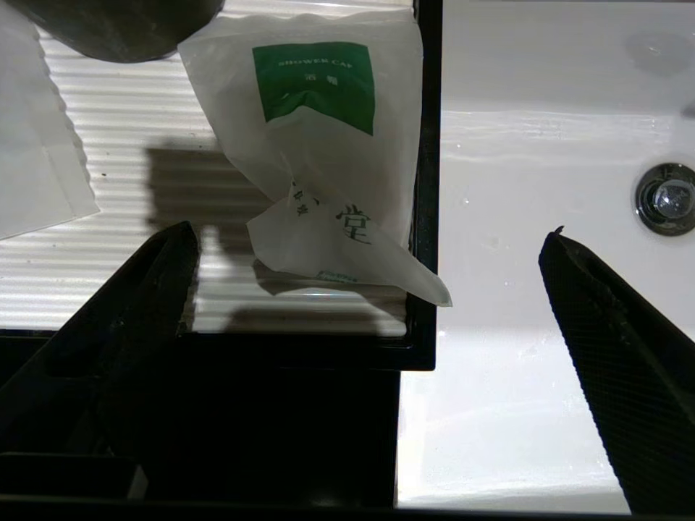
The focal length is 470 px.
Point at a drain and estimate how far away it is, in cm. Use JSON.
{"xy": [670, 199], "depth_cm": 36.6}
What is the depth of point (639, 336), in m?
0.088
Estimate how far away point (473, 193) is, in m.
0.355
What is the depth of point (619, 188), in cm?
36.4
